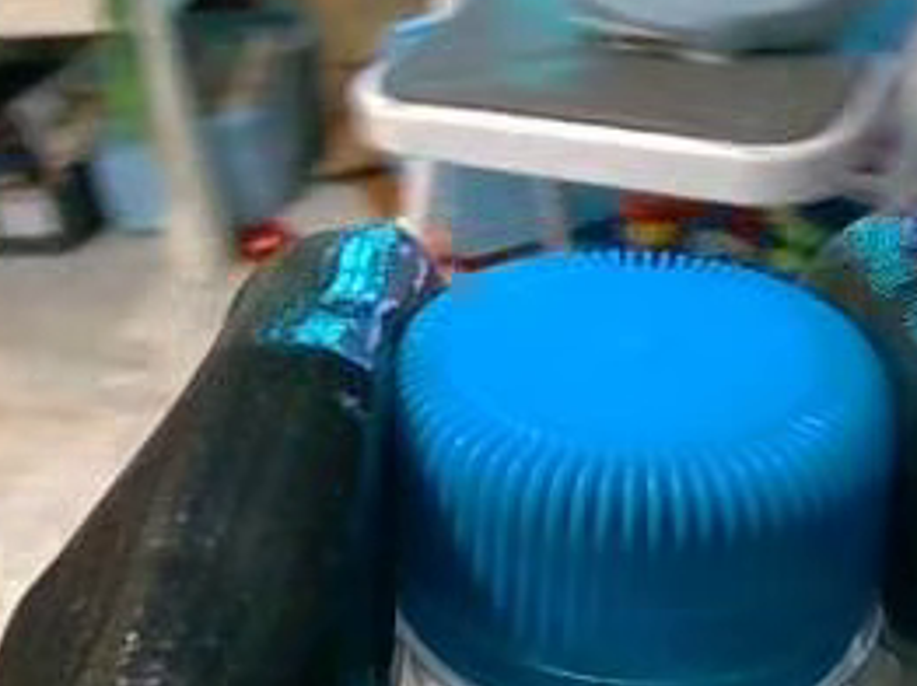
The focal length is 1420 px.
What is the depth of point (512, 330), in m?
0.080
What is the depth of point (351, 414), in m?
0.071
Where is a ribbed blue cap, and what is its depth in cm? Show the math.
Pixel: (642, 442)
Edge pixels: (404, 493), (883, 493)
Size in pixels = 883 - 404 = 479 px
True size ~ 2.5 cm
Distance from the camera = focal length * true size / size in pixels = 1420 * 2.5 / 479 = 7.4 cm
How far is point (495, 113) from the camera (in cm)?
99.8
